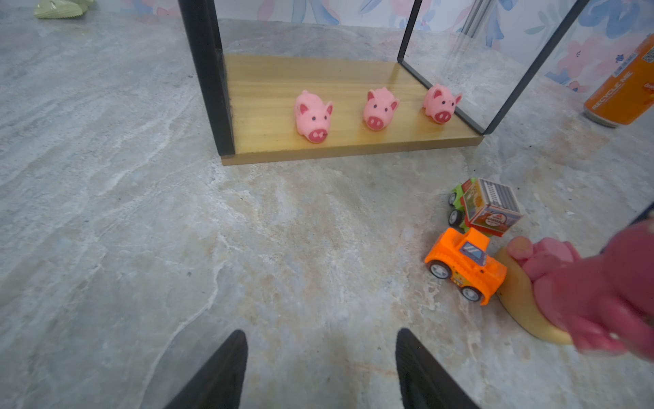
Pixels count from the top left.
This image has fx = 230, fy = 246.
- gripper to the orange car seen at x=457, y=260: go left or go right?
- Right
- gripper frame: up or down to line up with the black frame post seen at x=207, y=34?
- Up
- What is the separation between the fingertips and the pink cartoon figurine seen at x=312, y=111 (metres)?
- 0.167 m
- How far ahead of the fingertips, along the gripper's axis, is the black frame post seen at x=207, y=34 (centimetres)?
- 9.1 cm
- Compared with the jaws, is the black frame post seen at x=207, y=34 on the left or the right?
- Left
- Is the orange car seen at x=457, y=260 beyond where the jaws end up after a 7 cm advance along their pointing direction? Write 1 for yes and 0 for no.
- 0
